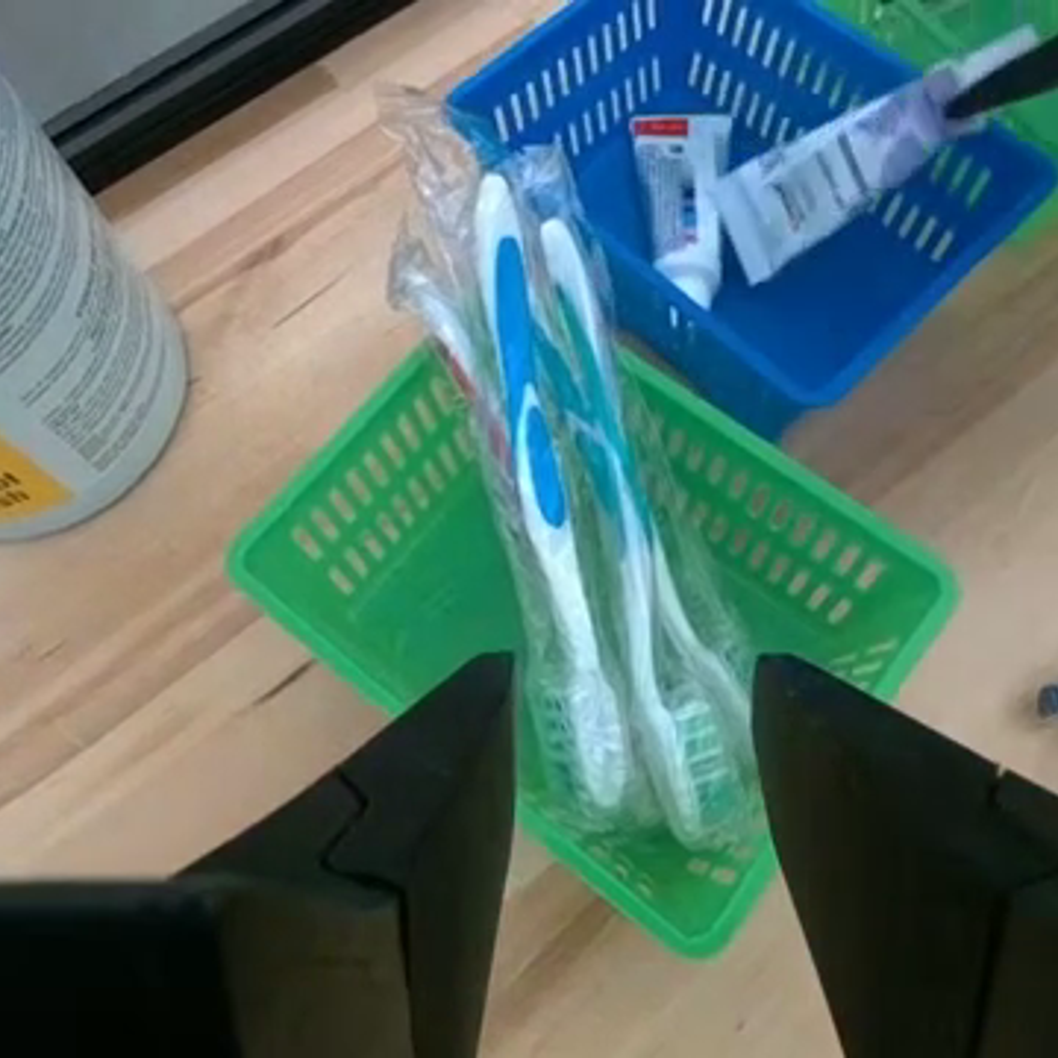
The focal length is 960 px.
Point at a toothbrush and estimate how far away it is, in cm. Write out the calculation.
Pixel: (583, 721)
Edge pixels: (476, 216), (601, 811)
Size in the image = √((601 − 476)² + (811 − 216)²) = 608 px
Physical size ≈ 14.9 cm
Distance from the camera = focal length × physical size / size in the image = 960 × 14.9 / 608 = 23.5 cm
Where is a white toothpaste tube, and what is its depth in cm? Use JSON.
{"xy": [680, 145], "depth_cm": 33.9}
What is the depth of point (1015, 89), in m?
0.238
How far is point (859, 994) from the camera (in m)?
0.079
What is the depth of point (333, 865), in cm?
6.1
